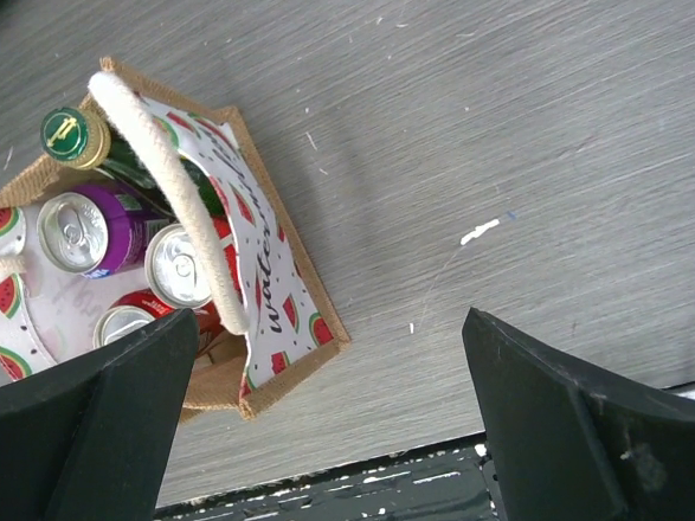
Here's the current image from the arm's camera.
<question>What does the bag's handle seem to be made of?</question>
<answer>It seems to be made of thick, soft white rope.</answer>
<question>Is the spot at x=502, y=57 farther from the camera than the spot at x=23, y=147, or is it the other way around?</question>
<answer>the spot at x=23, y=147</answer>
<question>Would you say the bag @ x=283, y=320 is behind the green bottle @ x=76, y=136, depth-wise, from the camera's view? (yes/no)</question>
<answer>yes</answer>
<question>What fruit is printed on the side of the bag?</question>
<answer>Watermelon slices</answer>
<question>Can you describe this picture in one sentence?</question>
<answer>A small open bag holding drink cans and a bottle sits on a grey surface, with two dark gripper fingers at the bottom of the view.</answer>
